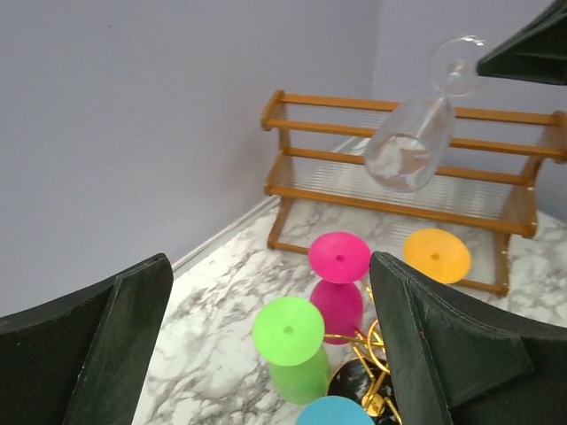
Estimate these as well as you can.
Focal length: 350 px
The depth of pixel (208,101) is 66.0 centimeters.
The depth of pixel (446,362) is 8.1 centimeters.
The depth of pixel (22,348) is 6.4 centimeters.
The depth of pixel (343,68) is 87.5 centimeters.
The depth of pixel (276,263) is 78.5 centimeters.
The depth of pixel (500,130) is 60.7 centimeters.
